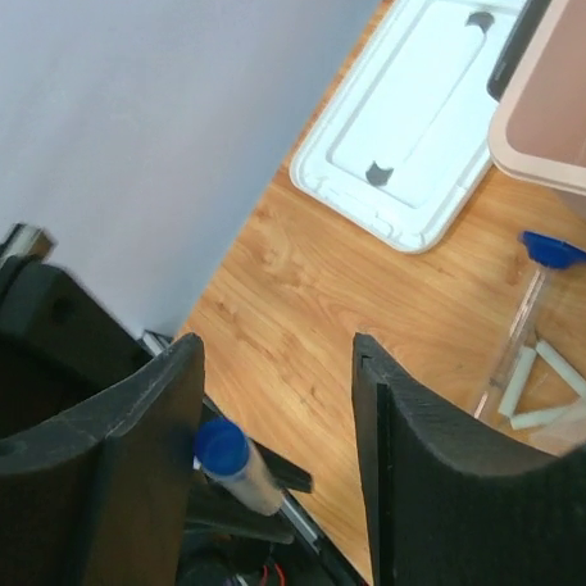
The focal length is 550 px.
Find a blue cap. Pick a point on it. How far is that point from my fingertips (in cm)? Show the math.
Where the fingertips would meet: pixel (278, 347), depth ≈ 14.9 cm
Blue cap: pixel (219, 445), depth ≈ 17.2 cm
Ahead = object depth - fingertip depth = 17.2 - 14.9 = 2.3 cm
Right of the fingertips ≈ -1.9 cm
Down from the fingertips ≈ 3.4 cm
Straight-line distance = √(ahead² + right² + down²) = √(2.3² + (-1.9)² + 3.4²) = 4.5 cm
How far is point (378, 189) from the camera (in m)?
0.562
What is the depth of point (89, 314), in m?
0.156
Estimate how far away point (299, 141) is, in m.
0.661
